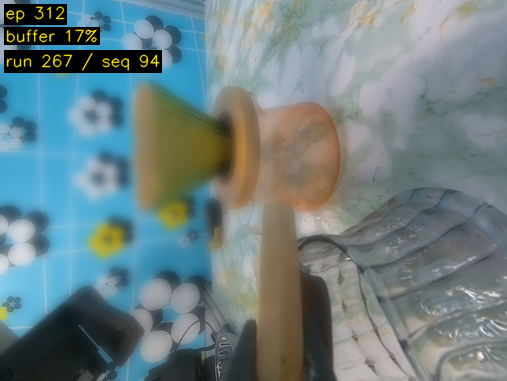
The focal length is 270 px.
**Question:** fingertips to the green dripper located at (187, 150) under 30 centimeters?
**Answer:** Yes.

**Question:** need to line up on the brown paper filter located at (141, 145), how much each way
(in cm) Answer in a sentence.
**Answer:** For a straight-on approach to the brown paper filter located at (141, 145), shift the end effector 8.2 centimeters left and 2.6 centimeters up.

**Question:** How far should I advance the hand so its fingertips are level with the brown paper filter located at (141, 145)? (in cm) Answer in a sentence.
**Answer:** The approach depth from the fingertips to the brown paper filter located at (141, 145) is about 10.2 centimeters.

